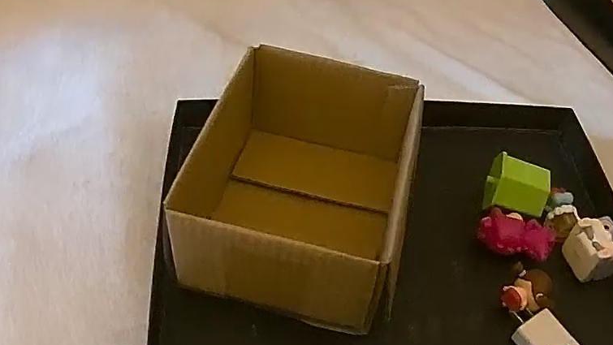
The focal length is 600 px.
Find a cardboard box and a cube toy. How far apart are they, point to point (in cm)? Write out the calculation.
Cardboard box: at (288, 197), depth ~ 52.6 cm
Cube toy: at (518, 186), depth ~ 51.9 cm
Difference across the image ~ 20.3 cm
Depth difference = 52.6 - 51.9 = 0.7 cm
Distance = sqrt(difference across the image**2 + depth difference**2) = sqrt(20.3**2 + 0.7**2) = 20.3 cm
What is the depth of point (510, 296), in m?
0.47
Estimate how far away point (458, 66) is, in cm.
72.8
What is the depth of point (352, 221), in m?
0.52
